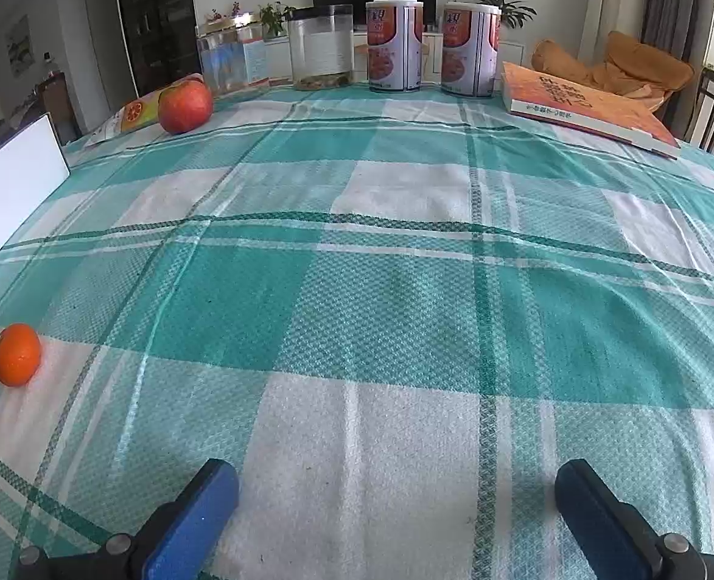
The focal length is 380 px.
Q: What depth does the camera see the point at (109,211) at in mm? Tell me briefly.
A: The distance from the camera to the point at (109,211) is 261 mm.
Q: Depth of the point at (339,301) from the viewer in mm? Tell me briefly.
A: From the viewpoint of this photo, the point at (339,301) is 157 mm away.
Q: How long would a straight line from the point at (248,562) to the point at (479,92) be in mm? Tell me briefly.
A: The distance from the point at (248,562) to the point at (479,92) is 464 mm.
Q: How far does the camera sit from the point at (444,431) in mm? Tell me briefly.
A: Measured from the camera, the point at (444,431) is 112 mm away.
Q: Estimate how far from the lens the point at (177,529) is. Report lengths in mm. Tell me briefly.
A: Seen from the camera, the point at (177,529) lies at a depth of 65 mm.
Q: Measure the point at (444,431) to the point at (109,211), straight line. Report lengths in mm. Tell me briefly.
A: Taking depth into account, the point at (444,431) and the point at (109,211) are 303 mm apart.
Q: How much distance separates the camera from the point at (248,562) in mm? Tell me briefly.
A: Measured from the camera, the point at (248,562) is 84 mm away.
